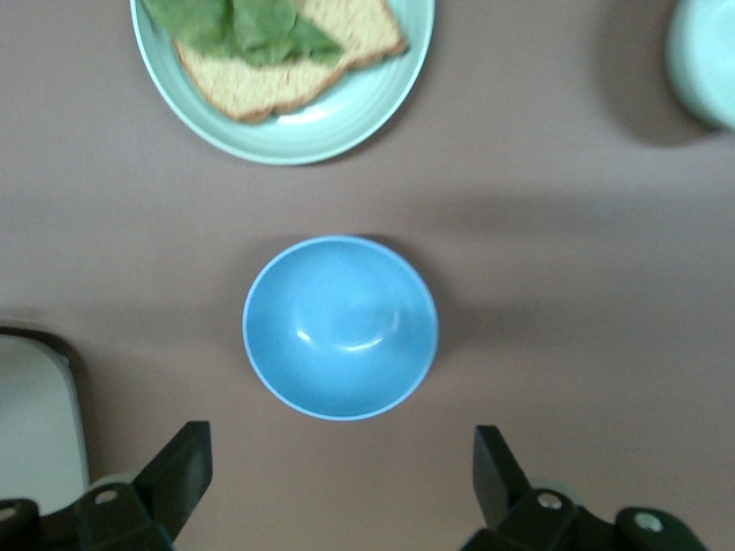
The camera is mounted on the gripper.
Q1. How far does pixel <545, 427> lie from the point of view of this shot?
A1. ~38 cm.

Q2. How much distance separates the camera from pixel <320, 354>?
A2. ~36 cm.

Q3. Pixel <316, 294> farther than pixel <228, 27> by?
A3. ~6 cm.

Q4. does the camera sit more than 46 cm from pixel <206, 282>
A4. No.

